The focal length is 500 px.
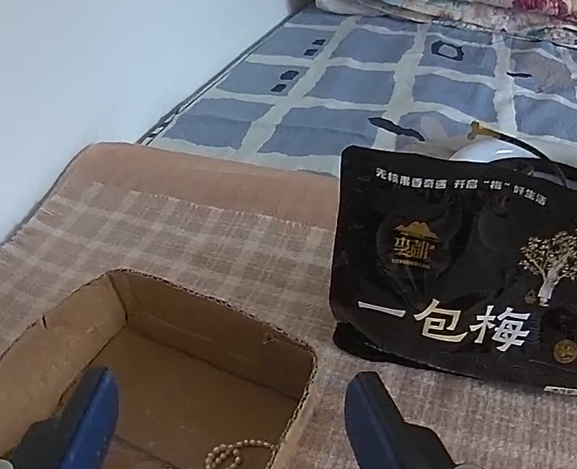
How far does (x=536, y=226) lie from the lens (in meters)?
0.253

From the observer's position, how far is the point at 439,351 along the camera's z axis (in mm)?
305

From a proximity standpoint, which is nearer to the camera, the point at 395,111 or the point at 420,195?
the point at 420,195

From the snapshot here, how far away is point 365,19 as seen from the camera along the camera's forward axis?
93.7 centimetres

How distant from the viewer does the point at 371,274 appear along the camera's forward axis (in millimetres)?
295

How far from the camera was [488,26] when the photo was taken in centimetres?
88.4

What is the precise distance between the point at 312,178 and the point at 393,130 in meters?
0.153

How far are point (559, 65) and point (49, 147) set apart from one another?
827 mm

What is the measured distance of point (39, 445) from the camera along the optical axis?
0.263ft

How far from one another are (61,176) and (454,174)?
1.428 feet

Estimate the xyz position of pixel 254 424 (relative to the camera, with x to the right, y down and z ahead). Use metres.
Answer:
(-0.020, 0.120, 0.298)

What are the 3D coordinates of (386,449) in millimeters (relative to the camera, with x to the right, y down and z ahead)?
(20, 42, 90)

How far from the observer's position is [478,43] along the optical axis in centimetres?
84.1

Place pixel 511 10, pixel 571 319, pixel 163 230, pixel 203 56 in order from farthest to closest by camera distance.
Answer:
pixel 511 10
pixel 203 56
pixel 163 230
pixel 571 319

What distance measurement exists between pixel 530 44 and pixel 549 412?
30.58 inches

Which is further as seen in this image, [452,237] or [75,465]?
[452,237]

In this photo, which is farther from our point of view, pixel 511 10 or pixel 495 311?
pixel 511 10

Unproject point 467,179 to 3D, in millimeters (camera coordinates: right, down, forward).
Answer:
(97, -30, 255)

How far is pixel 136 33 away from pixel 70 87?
0.135m

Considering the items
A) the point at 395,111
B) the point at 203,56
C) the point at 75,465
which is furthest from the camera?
the point at 203,56

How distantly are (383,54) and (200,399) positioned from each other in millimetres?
668

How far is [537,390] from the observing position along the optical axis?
0.307m

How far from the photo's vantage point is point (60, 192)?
0.493 meters
